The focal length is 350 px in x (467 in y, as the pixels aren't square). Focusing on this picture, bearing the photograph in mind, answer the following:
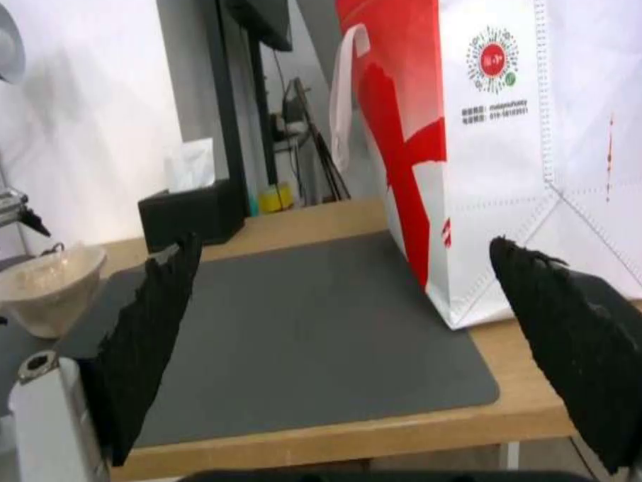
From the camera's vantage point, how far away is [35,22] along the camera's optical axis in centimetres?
86.6

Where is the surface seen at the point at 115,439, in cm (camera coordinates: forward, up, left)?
(7.6, -3.4, 4.6)

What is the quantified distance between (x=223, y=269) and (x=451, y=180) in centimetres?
43.3

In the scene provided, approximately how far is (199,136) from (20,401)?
3.356ft

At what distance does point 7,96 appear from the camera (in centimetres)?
90.9

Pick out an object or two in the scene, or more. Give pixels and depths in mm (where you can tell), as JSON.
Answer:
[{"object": "bag", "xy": [528, 132], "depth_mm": 320}, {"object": "bowl", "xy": [46, 289]}]

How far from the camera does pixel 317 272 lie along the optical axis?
552 mm

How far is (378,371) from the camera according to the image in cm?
34.0

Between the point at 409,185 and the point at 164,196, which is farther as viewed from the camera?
the point at 164,196

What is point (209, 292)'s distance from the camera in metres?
0.56

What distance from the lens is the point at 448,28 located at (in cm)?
31.4

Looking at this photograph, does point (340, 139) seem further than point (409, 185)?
Yes

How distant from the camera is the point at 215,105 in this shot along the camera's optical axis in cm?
113.3

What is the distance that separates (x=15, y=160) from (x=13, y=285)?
0.61m

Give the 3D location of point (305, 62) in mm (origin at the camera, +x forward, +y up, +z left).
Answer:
(2912, 1132, 135)

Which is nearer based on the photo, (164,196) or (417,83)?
(417,83)

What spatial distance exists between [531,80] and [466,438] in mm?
246

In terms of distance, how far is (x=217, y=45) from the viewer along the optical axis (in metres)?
0.95
